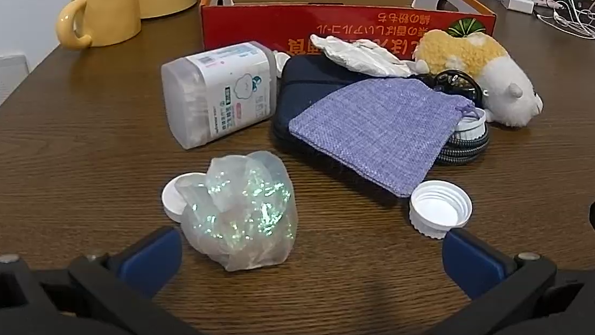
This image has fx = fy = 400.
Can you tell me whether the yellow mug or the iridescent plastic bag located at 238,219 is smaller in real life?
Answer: iridescent plastic bag
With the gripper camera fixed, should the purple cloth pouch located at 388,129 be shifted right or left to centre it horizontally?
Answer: left
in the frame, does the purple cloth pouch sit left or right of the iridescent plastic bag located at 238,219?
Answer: right
